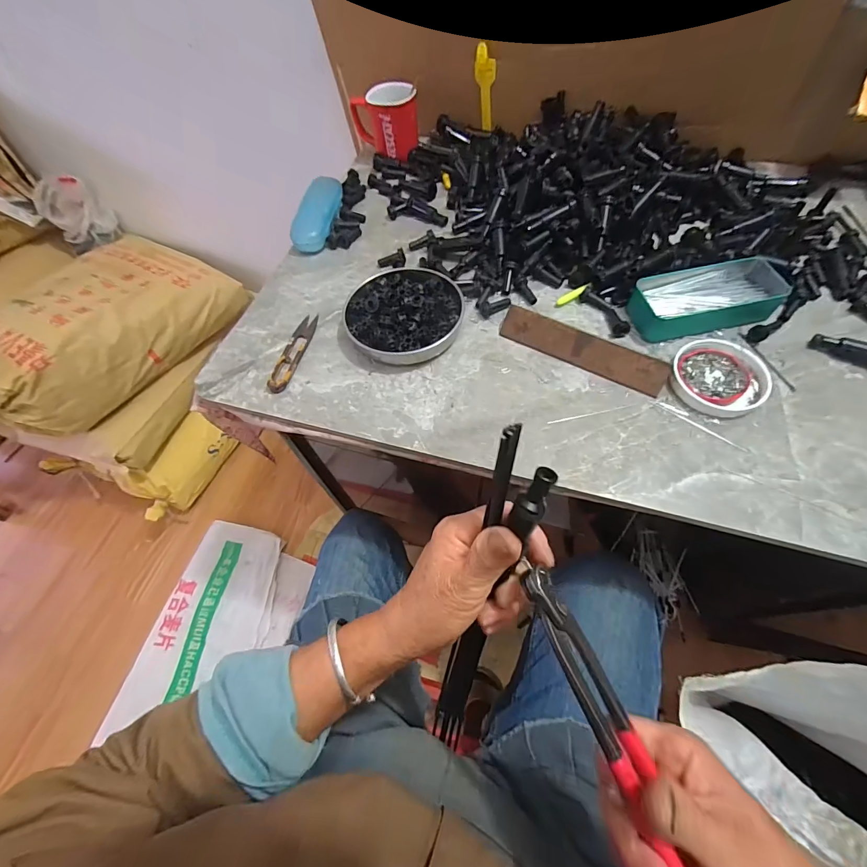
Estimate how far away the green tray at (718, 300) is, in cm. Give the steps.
Endpoints: (627, 315), (790, 284)
Actual size ≈ 18.8 cm
Size in the image = √((790 − 627)² + (315 − 284)²) = 166 px
Focal length ≈ 400 px
Distance = focal length × actual size / size in the image = 400 × 18.8 / 166 = 45.3 cm
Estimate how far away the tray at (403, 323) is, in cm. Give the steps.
Endpoints: (343, 317), (463, 317)
Actual size ≈ 14.3 cm
Size in the image = 463 − 343 = 120 px
Distance = focal length × actual size / size in the image = 400 × 14.3 / 120 = 47.7 cm
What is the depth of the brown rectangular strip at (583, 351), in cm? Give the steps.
Endpoints: (503, 320), (667, 383)
Actual size ≈ 19.0 cm
Size in the image = √((667 − 503)² + (383 − 320)²) = 176 px
Distance = focal length × actual size / size in the image = 400 × 19.0 / 176 = 43.2 cm
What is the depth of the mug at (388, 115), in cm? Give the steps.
Endpoints: (394, 80), (395, 159)
Actual size ≈ 12.6 cm
Size in the image = √((395 − 394)² + (159 − 80)²) = 79 px
Distance = focal length × actual size / size in the image = 400 × 12.6 / 79 = 63.8 cm
